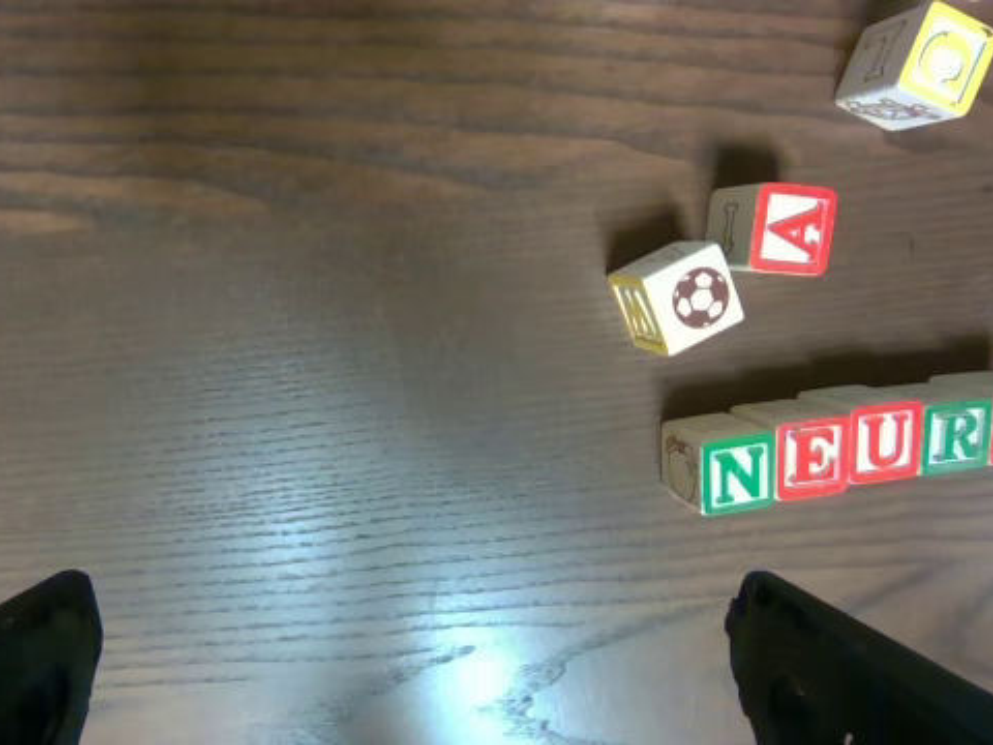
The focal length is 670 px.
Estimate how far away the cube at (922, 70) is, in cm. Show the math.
Real size ≈ 4.3 cm
Edge pixels: (861, 40), (974, 96)
Size in the image = √((974 − 861)² + (96 − 40)²) = 126 px
Distance from the camera = focal length × real size / size in the image = 670 × 4.3 / 126 = 22.9 cm
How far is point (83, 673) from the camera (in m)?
0.10
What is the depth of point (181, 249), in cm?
23.7
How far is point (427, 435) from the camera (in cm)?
25.9
